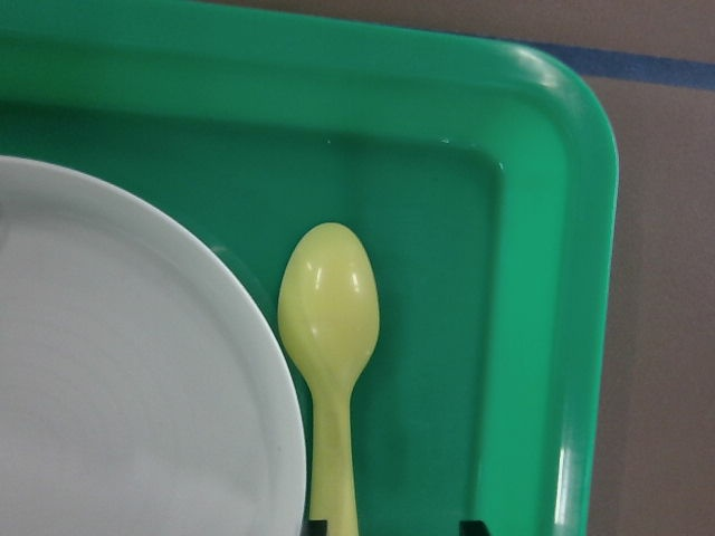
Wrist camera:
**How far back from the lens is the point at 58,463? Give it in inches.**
6.7 inches

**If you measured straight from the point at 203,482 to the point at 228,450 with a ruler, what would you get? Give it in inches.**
0.5 inches

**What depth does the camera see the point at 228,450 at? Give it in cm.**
17.3 centimetres

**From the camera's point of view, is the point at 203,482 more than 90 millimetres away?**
yes

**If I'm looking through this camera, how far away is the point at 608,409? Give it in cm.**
19.2 centimetres

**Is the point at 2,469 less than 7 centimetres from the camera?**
no

